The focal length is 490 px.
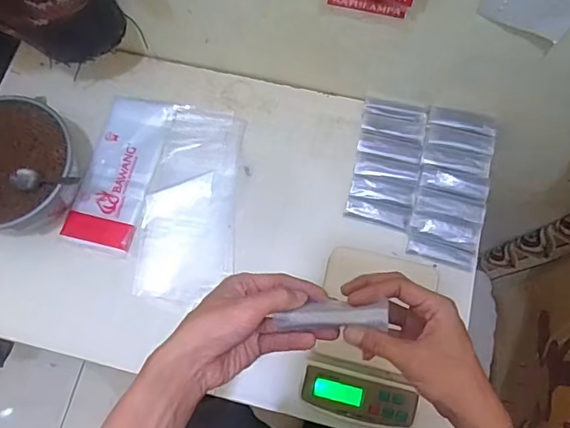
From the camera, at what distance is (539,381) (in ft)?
3.435

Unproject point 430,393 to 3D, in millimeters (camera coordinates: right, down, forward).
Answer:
(116, 143, 390)

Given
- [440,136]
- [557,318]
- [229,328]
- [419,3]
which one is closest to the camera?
[229,328]

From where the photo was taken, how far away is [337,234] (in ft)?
2.591

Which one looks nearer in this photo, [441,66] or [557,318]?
[441,66]

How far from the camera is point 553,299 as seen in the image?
1.083m

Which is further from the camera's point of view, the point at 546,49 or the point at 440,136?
the point at 440,136

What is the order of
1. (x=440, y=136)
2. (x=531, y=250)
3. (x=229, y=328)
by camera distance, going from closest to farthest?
(x=229, y=328), (x=440, y=136), (x=531, y=250)

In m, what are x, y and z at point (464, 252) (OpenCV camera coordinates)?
(0.260, 0.056, 0.709)

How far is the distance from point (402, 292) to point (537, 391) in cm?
82.0

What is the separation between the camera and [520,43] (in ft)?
2.027

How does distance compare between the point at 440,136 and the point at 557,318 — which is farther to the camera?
the point at 557,318

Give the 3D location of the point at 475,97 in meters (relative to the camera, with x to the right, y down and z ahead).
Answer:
(0.284, -0.173, 0.728)

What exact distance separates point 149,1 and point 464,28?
444mm

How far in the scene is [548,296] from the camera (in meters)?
1.105

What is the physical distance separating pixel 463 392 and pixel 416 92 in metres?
0.493

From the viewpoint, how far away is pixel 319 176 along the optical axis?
31.12 inches

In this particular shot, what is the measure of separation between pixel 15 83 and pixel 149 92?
0.233 metres

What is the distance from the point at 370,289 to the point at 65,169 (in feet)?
1.529

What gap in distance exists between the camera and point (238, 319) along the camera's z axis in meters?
0.397

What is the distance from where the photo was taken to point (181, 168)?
0.764 meters

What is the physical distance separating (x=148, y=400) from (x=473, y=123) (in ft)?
2.030

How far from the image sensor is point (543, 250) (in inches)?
44.47
